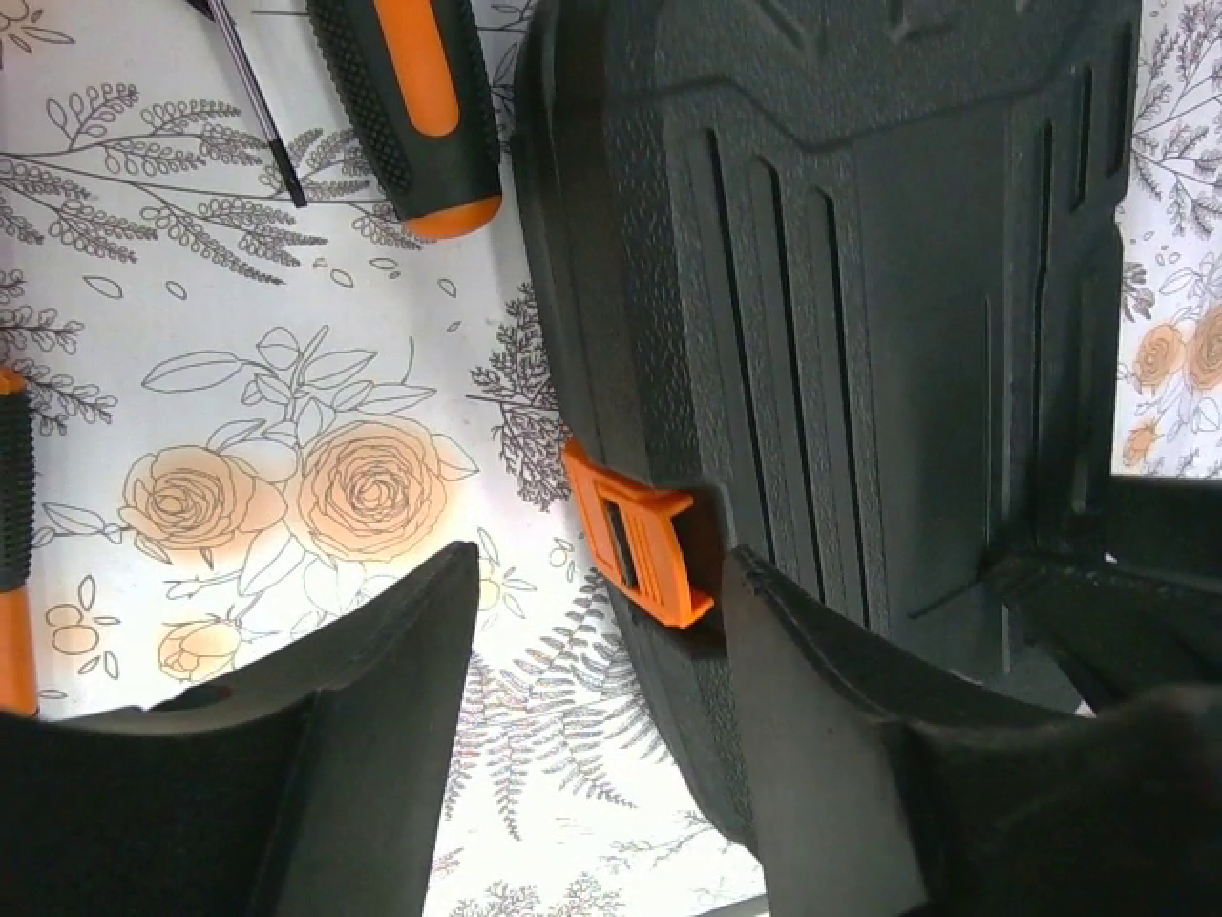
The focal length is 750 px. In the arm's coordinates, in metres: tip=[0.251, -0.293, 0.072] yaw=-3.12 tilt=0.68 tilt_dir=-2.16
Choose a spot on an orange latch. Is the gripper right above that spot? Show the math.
Orange latch: pixel (640, 556)
Going straight down, the gripper lands at: (502, 469)
Offset right in the image ≈ 0.015 m
Offset up in the image ≈ -0.006 m
Image right, in the arm's axes = (cos(yaw), sin(yaw)) = (cos(-3.12), sin(-3.12)) = (-1.000, -0.022)
Image up, in the arm's axes = (-sin(yaw), cos(yaw)) = (0.022, -1.000)
Move = offset right × image right + offset up × image up = 0.015 × (-1.000, -0.022) + (-0.006) × (0.022, -1.000) = (-0.015, 0.006) m
New position = tip + move = (0.251, -0.293) + (-0.015, 0.006) = (0.236, -0.287) m
Distance to move = √((-0.015)² + 0.006²) = 0.016 m
Lined up (within 0.02 m)? 0.016 < 0.02, so yes
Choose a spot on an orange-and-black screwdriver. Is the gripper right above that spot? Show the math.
Orange-and-black screwdriver: pixel (411, 86)
Going straight down, the gripper lands at: (502, 469)
Offset right in the image ≈ -0.023 m
Offset up in the image ≈ 0.089 m
Image right, in the arm's axes = (cos(yaw), sin(yaw)) = (cos(-3.12), sin(-3.12)) = (-1.000, -0.022)
Image up, in the arm's axes = (-sin(yaw), cos(yaw)) = (0.022, -1.000)
Move = offset right × image right + offset up × image up = -0.023 × (-1.000, -0.022) + 0.089 × (0.022, -1.000) = (0.025, -0.088) m
New position = tip + move = (0.251, -0.293) + (0.025, -0.088) = (0.276, -0.381) m
Distance to move = √(0.025² + (-0.088)²) = 0.091 m
Lined up (within 0.02 m)? 0.091 ≥ 0.02, so no
